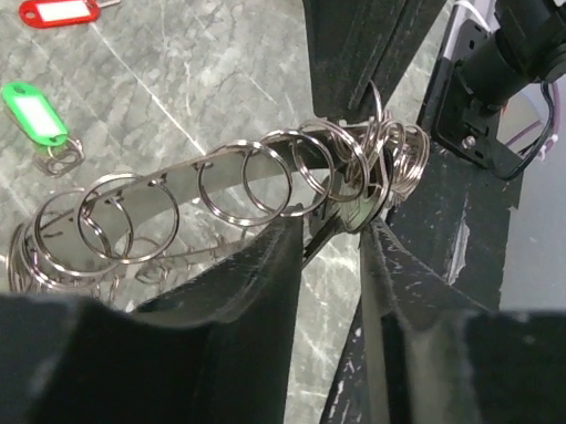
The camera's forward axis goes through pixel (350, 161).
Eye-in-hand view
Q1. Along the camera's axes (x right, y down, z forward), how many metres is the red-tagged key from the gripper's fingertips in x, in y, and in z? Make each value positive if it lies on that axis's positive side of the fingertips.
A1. [-0.189, -0.123, 0.180]

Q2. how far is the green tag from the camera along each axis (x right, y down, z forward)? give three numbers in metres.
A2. [-0.194, -0.035, 0.284]

